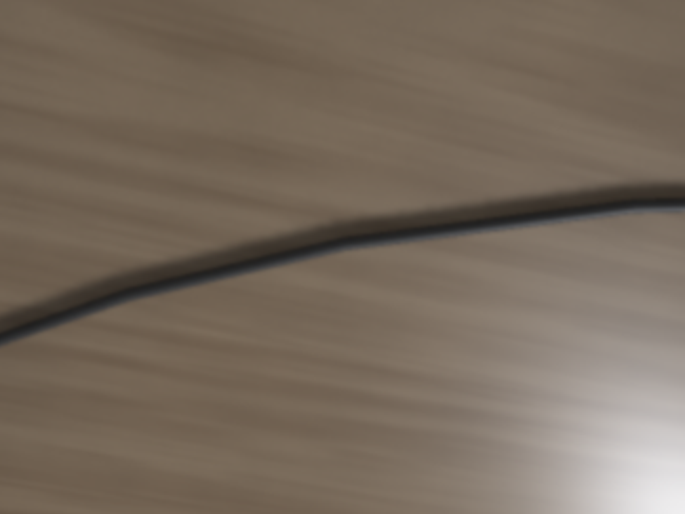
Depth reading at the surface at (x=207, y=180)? Around 190 mm.
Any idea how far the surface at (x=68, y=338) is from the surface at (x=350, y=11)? Around 106 mm.
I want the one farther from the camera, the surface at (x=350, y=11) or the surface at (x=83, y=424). The surface at (x=83, y=424).
